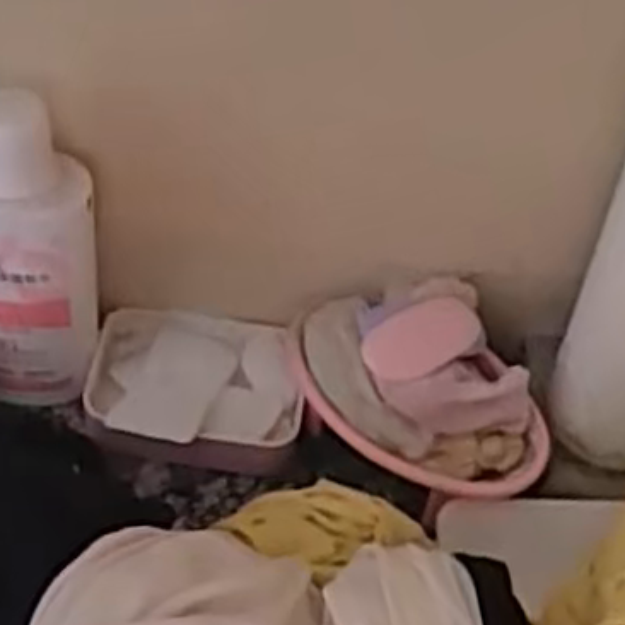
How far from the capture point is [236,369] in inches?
28.21

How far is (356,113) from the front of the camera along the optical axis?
0.692 m

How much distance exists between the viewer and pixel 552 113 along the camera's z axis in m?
0.721

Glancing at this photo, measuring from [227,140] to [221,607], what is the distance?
0.300 meters

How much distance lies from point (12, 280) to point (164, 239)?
0.426 feet

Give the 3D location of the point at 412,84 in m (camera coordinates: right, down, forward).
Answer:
(0.059, -0.133, 0.683)

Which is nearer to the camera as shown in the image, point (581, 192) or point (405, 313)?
point (405, 313)

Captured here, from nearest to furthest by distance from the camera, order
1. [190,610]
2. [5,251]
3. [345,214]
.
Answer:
[190,610]
[5,251]
[345,214]

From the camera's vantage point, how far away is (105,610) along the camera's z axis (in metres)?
0.460

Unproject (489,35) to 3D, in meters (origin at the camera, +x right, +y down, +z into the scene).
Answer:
(0.101, -0.158, 0.666)

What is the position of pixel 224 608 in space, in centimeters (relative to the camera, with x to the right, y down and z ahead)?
(-3.5, 11.6, 47.3)

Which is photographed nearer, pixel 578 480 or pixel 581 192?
pixel 578 480

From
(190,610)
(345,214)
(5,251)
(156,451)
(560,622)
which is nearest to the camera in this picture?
(190,610)

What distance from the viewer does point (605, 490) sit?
0.656 meters

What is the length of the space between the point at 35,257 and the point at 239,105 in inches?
5.71

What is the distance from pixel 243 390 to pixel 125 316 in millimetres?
85

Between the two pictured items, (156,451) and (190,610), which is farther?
(156,451)

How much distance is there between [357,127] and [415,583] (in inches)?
11.86

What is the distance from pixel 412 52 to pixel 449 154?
0.093m

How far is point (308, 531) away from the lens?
0.580 m

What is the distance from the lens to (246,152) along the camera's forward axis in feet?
2.266

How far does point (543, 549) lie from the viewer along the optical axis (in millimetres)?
666

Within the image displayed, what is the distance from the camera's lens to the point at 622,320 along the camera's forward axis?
0.618m
